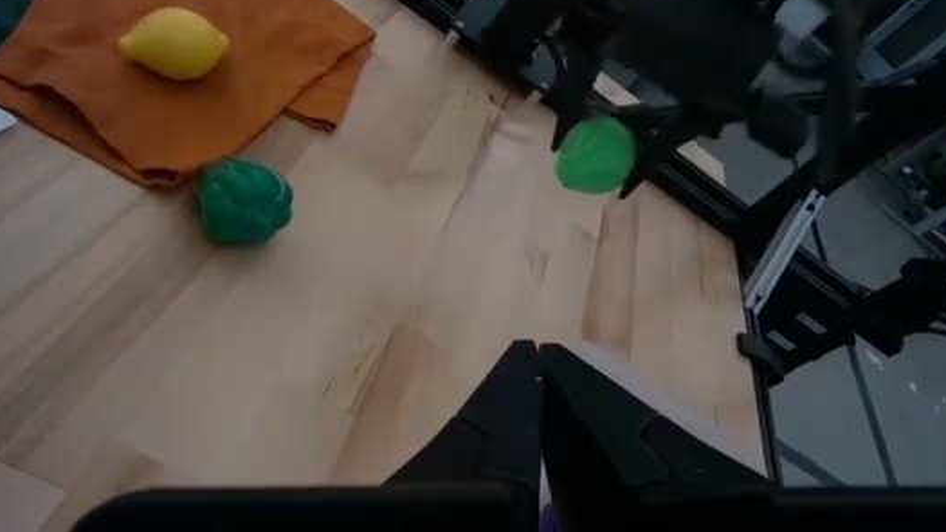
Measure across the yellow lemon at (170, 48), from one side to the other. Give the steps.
Actual span ≈ 4.5 cm
Opposite edges: (158, 73), (191, 11)
Apparent span = √((191 − 158)² + (73 − 11)²) = 70 px
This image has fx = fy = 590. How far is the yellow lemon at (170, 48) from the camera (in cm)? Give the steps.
Distance from the camera = focal length × actual span ÷ apparent span = 590 × 4.5 ÷ 70 = 37.9 cm
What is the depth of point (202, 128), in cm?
36.4
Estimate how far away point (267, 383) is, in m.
0.302
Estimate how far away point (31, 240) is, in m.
0.280
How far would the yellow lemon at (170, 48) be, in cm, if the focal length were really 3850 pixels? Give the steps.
Distance from the camera = focal length × actual span ÷ apparent span = 3850 × 4.5 ÷ 70 = 247.5 cm
